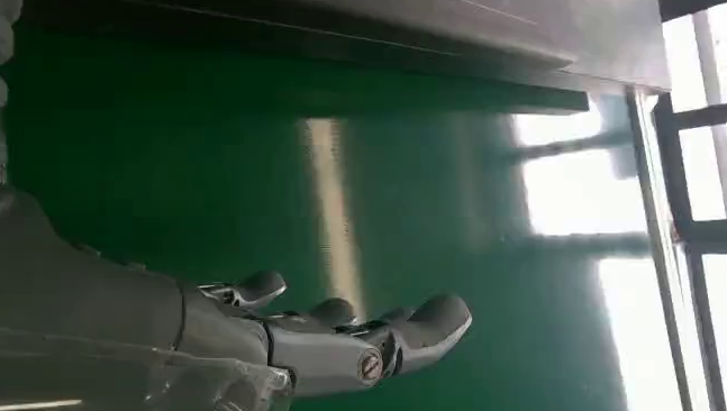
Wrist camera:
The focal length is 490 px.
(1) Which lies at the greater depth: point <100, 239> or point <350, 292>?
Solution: Point <350, 292>
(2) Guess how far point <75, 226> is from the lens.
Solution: 21.0 cm
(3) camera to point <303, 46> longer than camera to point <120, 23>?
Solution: Yes
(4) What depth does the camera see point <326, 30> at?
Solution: 23.7 cm
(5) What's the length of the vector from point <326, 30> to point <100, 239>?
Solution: 14.6 cm
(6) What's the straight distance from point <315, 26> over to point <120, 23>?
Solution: 8.7 cm
